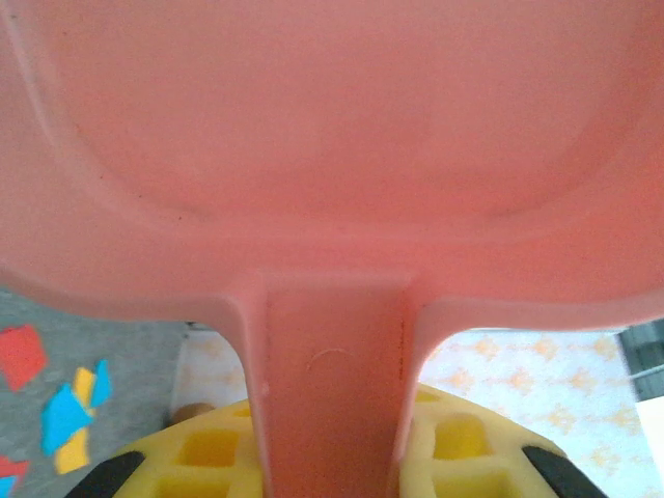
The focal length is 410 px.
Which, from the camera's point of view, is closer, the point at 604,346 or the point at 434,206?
the point at 434,206

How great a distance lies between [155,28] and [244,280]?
0.163 feet

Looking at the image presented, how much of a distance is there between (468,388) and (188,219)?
0.881 m

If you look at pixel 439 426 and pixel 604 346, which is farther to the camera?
pixel 604 346

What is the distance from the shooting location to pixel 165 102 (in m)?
0.078

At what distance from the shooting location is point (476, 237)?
7.7cm

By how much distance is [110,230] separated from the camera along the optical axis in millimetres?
76

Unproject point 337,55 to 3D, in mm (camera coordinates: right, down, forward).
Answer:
(2, -35, 73)

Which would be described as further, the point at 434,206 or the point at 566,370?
the point at 566,370

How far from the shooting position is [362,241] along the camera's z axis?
3.01 inches

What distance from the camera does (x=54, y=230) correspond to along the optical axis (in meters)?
0.069

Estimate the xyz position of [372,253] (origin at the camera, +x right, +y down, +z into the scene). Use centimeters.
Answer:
(0.8, 0.1, 7.2)

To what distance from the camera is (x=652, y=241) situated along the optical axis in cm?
6.4

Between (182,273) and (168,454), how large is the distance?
2.8cm

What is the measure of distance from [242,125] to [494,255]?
0.053 m

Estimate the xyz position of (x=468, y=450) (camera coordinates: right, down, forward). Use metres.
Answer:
(0.025, 0.035, 0.071)

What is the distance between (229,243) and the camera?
3.01 inches

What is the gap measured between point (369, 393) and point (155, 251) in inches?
1.76

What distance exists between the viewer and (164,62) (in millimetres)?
75

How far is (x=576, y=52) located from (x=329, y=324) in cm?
6.3

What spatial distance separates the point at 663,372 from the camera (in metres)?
2.376
